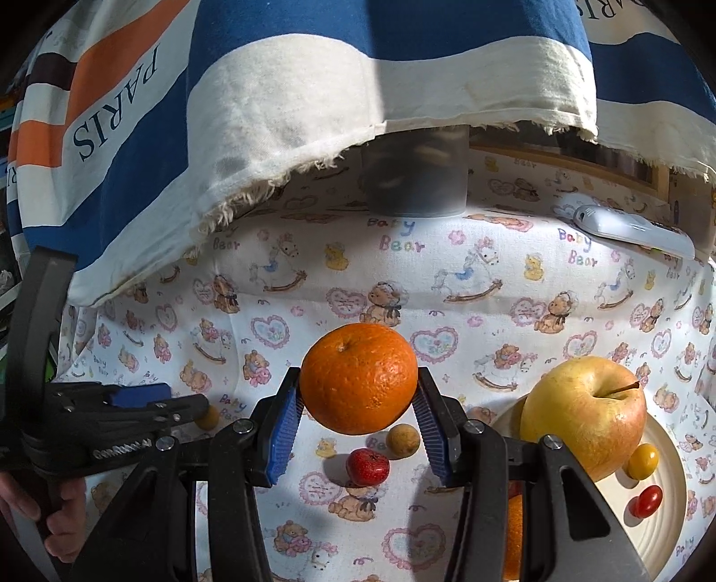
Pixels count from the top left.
[request] From where this photo was taken, how far away is the spot at pixel (394,86) in centimeters?
[reply] 10.7
[request] From where this photo was taken, how far away is the spot at pixel (572,295) in centimeters?
[reply] 15.5
[request] From where this photo was taken, how far away is the spot at pixel (386,94) in centimeters?
[reply] 10.7
[request] From where this photo was taken, how far away is the spot at pixel (336,345) in centimeters?
[reply] 10.4
